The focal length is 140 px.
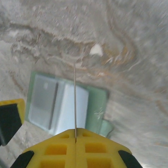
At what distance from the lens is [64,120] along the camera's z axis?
8.83 inches

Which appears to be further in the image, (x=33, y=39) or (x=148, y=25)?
(x=33, y=39)

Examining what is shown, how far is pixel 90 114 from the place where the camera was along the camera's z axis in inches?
8.20

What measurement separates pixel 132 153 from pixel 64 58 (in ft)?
0.567

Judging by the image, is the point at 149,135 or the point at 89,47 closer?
the point at 149,135

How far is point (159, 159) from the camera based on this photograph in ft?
0.536

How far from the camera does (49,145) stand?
7.0 centimetres

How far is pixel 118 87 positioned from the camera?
189mm

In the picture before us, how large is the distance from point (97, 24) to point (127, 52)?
0.065 meters

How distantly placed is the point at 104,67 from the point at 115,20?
66mm

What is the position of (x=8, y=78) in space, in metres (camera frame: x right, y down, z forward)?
(-0.184, -0.012, 0.319)

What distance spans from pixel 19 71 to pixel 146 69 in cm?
25.4

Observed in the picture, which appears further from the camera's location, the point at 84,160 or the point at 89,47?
the point at 89,47

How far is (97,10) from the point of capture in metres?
0.208

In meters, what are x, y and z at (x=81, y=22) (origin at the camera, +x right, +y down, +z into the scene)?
(-0.003, -0.099, 0.220)

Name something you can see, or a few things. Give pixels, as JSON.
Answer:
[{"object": "credit card", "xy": [75, 95]}]

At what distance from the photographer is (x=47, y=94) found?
0.786ft

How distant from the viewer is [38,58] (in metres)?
0.269
